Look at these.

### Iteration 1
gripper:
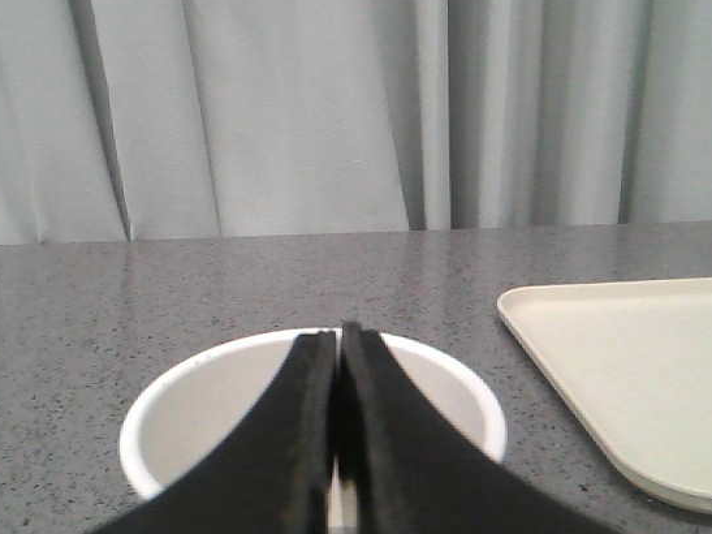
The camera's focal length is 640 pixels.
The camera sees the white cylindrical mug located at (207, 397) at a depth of 0.20 m.

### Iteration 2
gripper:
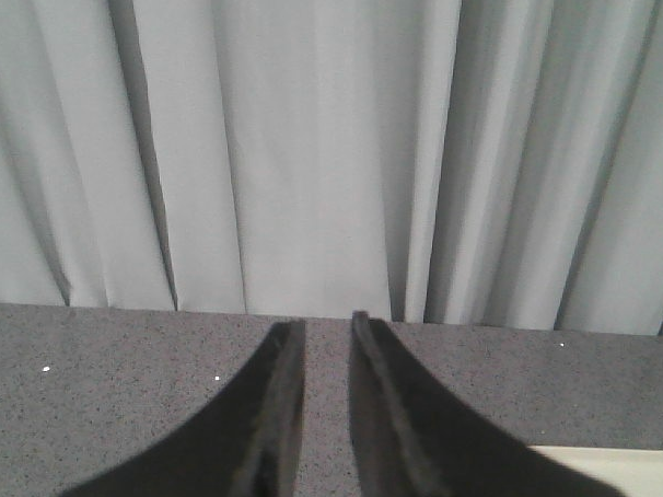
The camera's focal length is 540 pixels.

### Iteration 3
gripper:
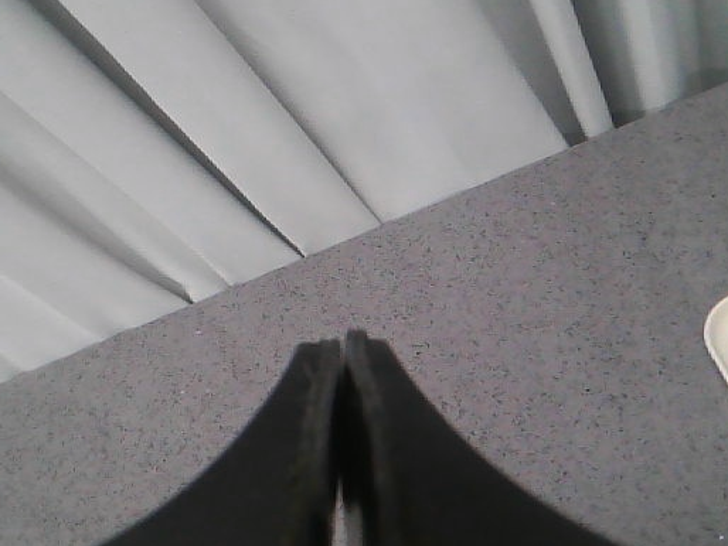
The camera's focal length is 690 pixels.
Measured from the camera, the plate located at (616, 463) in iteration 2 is 0.52 m away.
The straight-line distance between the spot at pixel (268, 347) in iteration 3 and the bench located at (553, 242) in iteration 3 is 0.28 m.
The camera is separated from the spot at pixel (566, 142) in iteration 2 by 0.61 m.
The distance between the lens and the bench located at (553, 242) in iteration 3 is 0.59 m.
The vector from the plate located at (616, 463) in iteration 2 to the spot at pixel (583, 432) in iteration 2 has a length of 0.04 m.
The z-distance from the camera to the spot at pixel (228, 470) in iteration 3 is 0.08 m.
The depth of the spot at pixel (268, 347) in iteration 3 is 0.67 m.
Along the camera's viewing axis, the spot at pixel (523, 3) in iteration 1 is 0.60 m out.
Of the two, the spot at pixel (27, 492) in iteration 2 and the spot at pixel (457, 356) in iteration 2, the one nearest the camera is the spot at pixel (27, 492) in iteration 2.
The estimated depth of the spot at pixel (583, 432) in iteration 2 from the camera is 0.56 m.
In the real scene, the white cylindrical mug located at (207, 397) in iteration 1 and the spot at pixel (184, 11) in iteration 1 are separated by 0.48 m, point to point.
